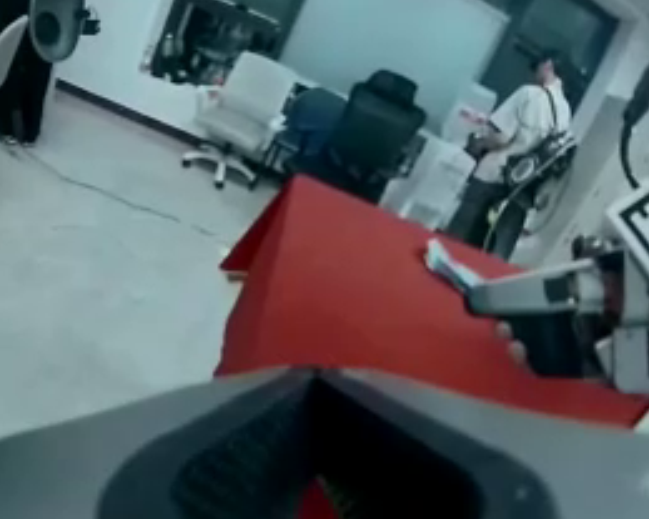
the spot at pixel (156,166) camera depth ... 221.1 centimeters
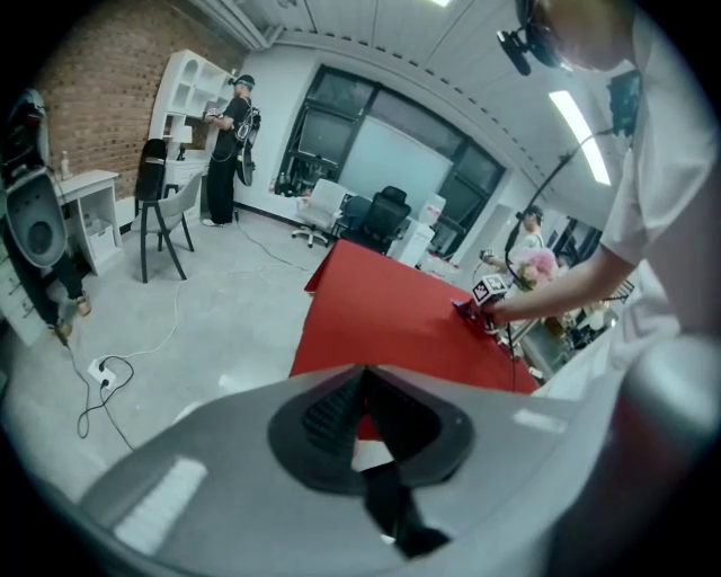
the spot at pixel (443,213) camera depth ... 283.5 centimeters
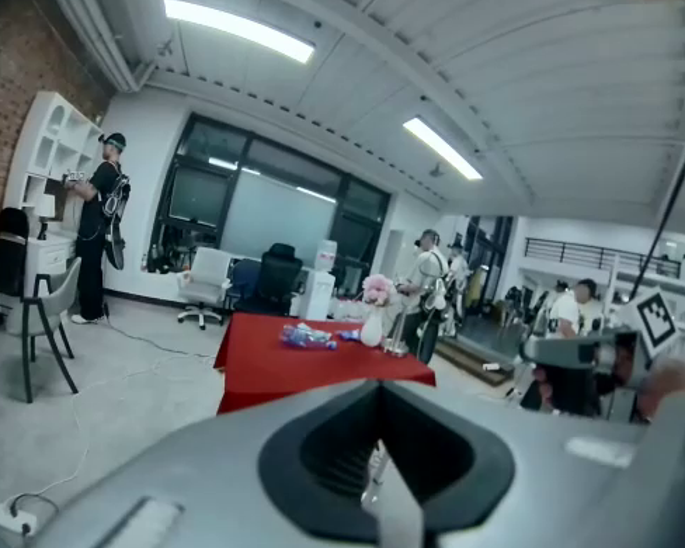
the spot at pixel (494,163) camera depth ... 194.6 centimeters
